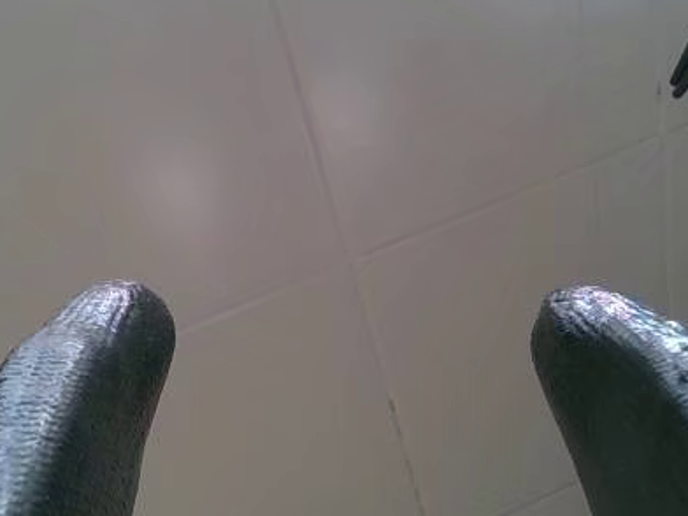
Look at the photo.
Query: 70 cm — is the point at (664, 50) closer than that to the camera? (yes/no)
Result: Yes.
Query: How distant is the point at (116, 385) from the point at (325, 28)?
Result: Straight line: 27.4 cm.
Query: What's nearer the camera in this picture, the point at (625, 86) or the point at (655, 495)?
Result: The point at (655, 495) is nearer.
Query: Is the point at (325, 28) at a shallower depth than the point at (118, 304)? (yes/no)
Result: No.
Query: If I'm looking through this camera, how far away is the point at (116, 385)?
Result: It's 7.7 cm away.
